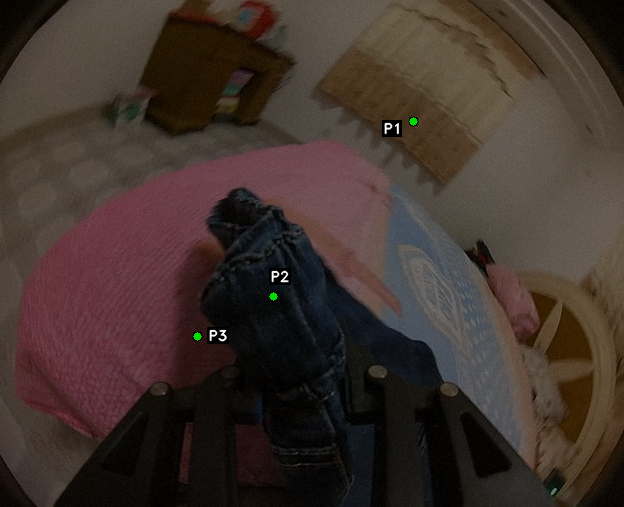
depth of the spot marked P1 Around 67 inches.
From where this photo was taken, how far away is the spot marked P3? The camera is 7 inches from the spot marked P3.
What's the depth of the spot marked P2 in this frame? The depth is 3 inches.
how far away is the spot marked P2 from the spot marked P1 Best guess: 91 inches.
